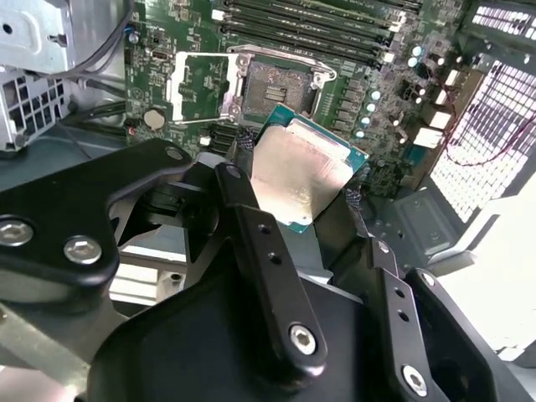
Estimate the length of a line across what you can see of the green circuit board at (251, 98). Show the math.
Physical size ≈ 26.8 cm
Endpoints: (127, 98), (404, 98)
Size in pixels = 404 − 127 = 277 px
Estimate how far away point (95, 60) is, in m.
0.253
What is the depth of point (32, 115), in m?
0.286
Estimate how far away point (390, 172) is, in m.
0.366
